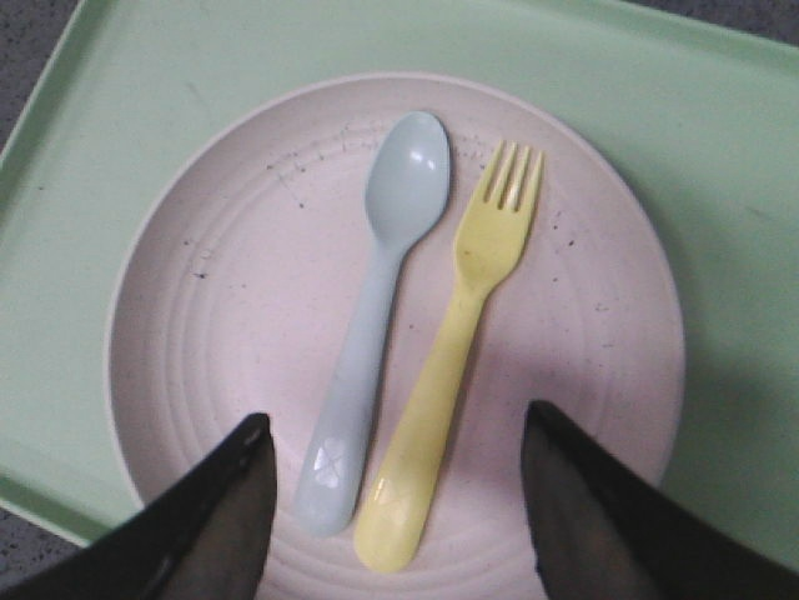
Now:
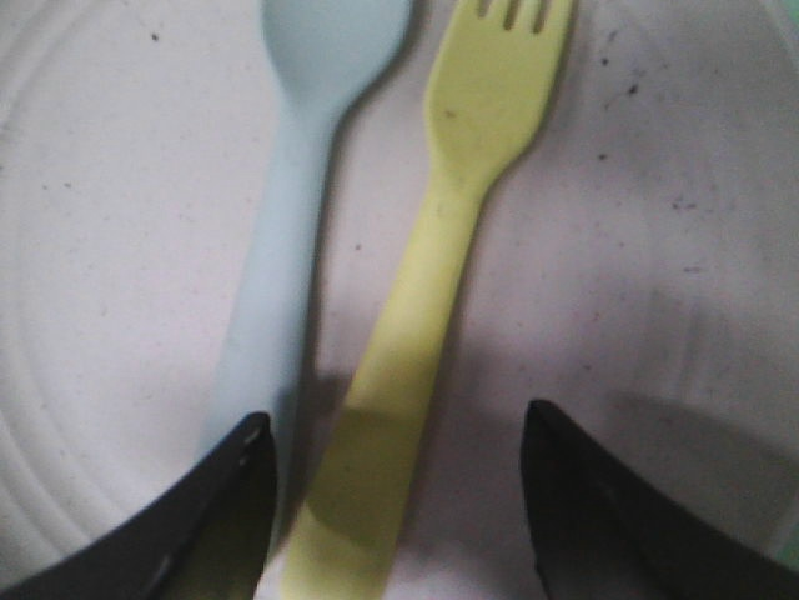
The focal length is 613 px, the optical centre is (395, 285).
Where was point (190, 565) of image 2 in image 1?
on the gripper
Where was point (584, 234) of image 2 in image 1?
[546, 323]
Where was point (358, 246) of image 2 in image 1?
[411, 326]
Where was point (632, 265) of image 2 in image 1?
[573, 343]
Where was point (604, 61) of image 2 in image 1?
[555, 227]
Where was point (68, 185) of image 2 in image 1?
[244, 285]
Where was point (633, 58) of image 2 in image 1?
[571, 226]
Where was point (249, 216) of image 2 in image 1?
[348, 306]
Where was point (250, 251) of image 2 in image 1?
[348, 326]
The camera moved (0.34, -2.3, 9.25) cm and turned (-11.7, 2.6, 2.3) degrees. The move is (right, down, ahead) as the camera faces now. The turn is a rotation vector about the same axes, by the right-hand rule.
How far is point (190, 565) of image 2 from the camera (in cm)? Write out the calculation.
Same point in image 1: it moves with the camera, so can't triangulate
Depth: about 7.0 cm
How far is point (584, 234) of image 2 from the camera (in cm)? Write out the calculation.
Same point in image 1: (546, 323)
Lens distortion: small
Corrected for the turn = (546, 323) rotated by (11.7, -2.6, -2.3) degrees = (517, 192)
Shift in x = 517 - 584 = -67 px
Pixels from centre = 517 - 395 = 122 px
Depth = (focal length * move right - pixels from centre * move ahead) / shift = (613 * 0.34 - 122 * 9.25) / (-67) = (208.42 - 1128.5) / (-67) = -920.08 / (-67) = 13.7 cm
